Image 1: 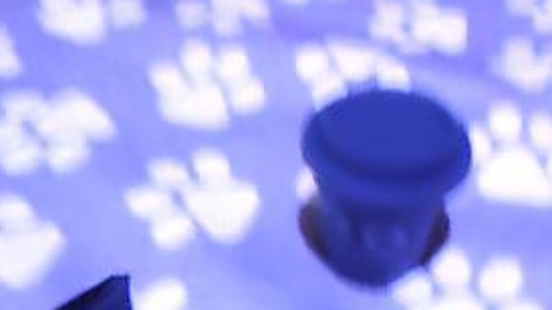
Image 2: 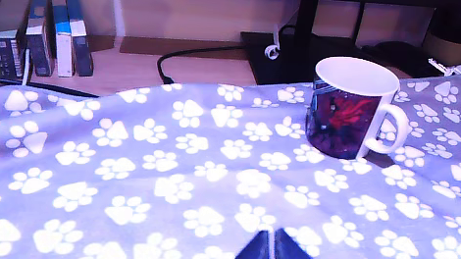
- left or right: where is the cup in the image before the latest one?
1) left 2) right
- 2
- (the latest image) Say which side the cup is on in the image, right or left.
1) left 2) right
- 2
